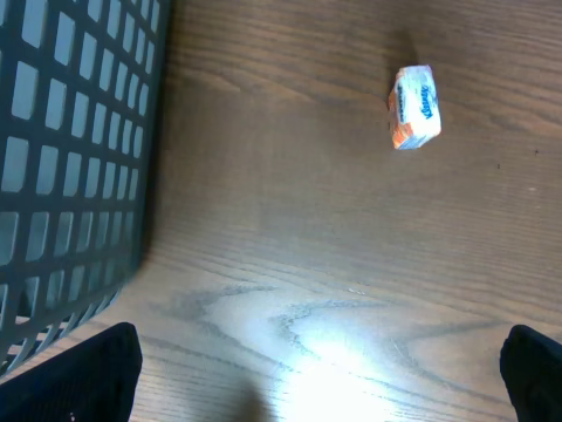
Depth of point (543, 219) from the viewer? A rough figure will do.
34 centimeters
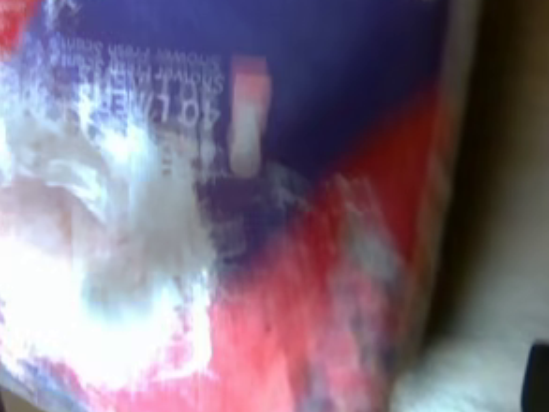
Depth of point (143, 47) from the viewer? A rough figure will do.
12 centimeters
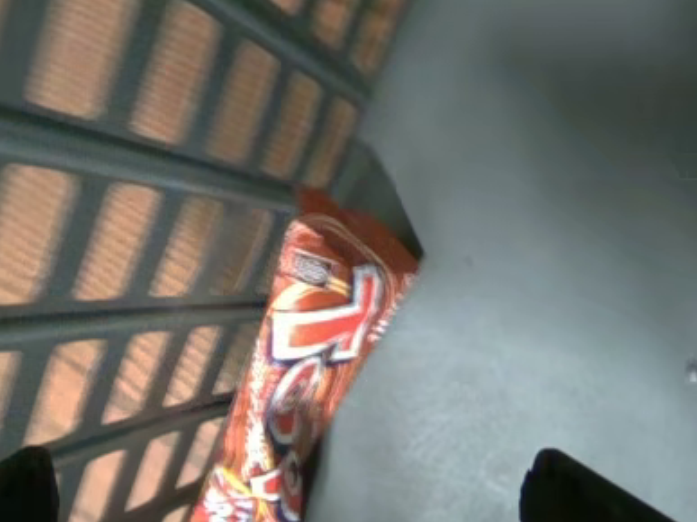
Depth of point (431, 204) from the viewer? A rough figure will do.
19 centimeters
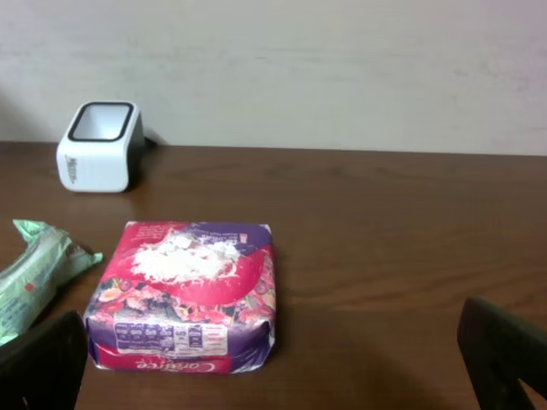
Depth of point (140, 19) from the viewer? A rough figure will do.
51 centimeters
